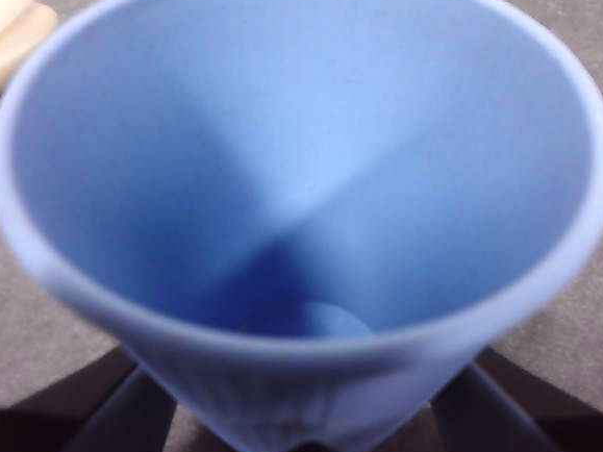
- camera-to-empty cup @ (297, 193) distance: 119 mm
- depth reading for the surface at (358, 442): 86 mm
- viewer distance to the surface at (258, 237): 127 mm
- estimated depth of the surface at (598, 71): 233 mm
- farther item, the surface at (383, 280) vs the surface at (298, 50): the surface at (383, 280)
- Euclidean the empty cup @ (297, 193)–the surface at (298, 50): 37 mm
- the surface at (500, 186) vs the surface at (347, 356) nearer: the surface at (347, 356)
- point-to-point distance the surface at (383, 280)–the surface at (258, 237): 36 mm
